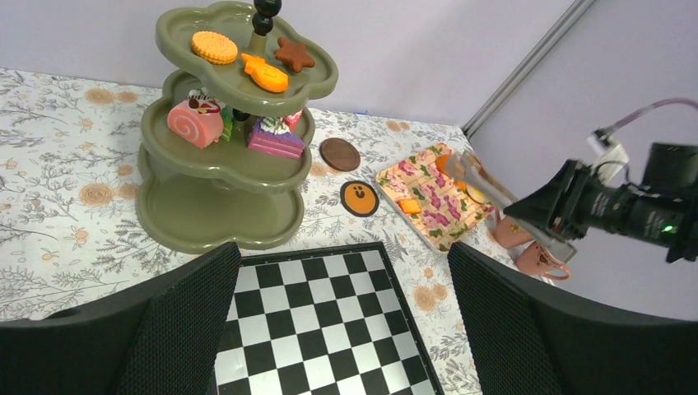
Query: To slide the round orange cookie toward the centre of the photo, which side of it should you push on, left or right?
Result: left
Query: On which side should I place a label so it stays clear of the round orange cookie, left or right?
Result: right
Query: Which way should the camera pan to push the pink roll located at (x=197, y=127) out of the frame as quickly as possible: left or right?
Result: right
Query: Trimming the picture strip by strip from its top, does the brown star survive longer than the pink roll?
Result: no
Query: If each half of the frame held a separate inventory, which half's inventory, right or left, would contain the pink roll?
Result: left
